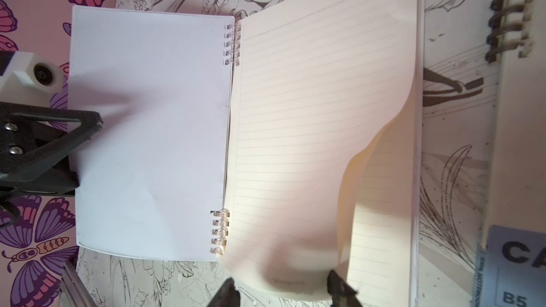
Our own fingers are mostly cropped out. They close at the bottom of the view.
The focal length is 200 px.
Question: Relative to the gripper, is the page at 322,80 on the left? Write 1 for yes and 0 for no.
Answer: 0

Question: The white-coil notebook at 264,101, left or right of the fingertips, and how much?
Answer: left: 20 millimetres

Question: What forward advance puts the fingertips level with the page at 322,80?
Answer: 127 millimetres

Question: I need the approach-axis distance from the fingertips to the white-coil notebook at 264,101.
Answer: 149 millimetres

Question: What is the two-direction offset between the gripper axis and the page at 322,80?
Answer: right: 33 millimetres; up: 78 millimetres

